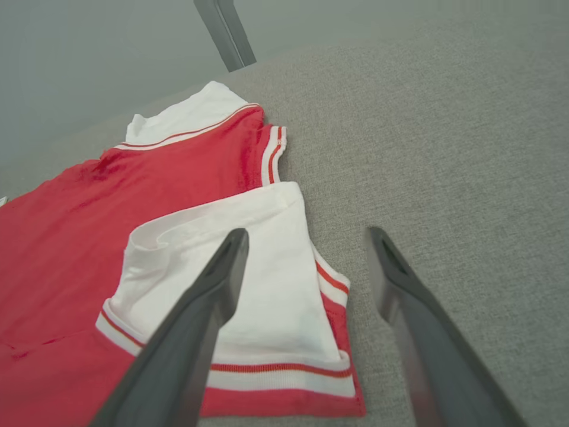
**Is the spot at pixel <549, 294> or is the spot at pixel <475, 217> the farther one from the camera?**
the spot at pixel <475, 217>

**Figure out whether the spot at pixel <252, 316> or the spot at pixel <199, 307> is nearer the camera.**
the spot at pixel <199, 307>

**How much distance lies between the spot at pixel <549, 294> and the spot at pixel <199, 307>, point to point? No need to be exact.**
6 in

